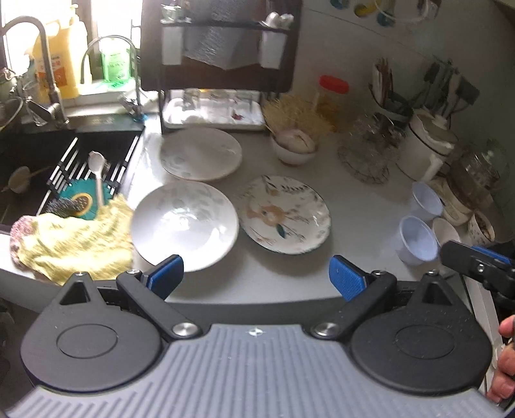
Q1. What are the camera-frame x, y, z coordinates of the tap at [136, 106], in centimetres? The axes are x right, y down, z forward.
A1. (-33.9, -27.1, 58.1)

